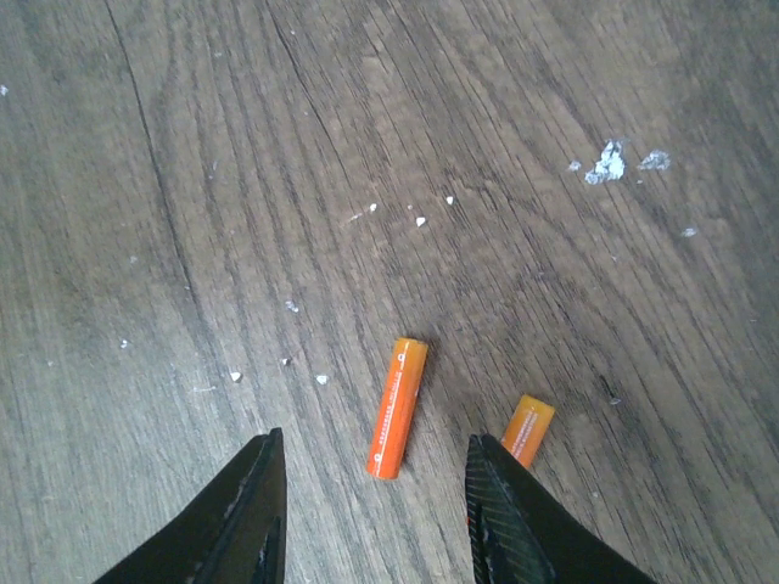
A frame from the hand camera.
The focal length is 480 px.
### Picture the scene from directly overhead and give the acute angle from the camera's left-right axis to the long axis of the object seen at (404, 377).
77 degrees

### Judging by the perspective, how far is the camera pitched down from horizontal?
81 degrees

